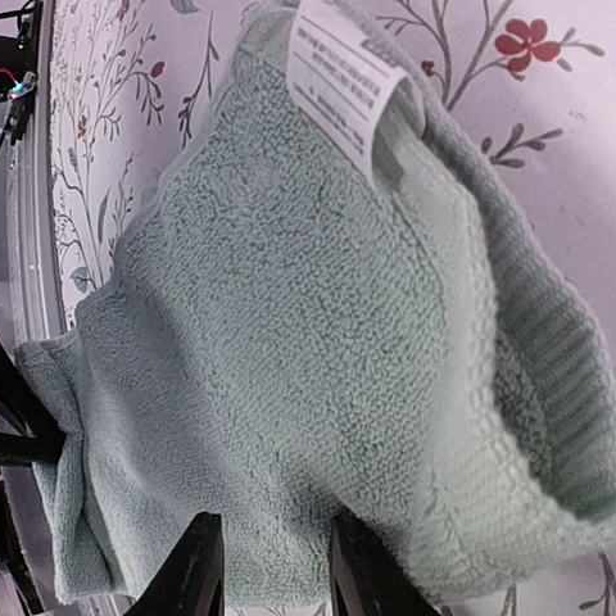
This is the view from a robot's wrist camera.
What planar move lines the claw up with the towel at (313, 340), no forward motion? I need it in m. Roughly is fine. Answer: right 0.01 metres, up 0.04 metres
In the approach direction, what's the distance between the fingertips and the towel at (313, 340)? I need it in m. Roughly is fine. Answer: around 0.02 metres
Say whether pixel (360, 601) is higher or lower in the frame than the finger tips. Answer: lower
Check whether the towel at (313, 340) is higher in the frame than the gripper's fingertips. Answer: yes
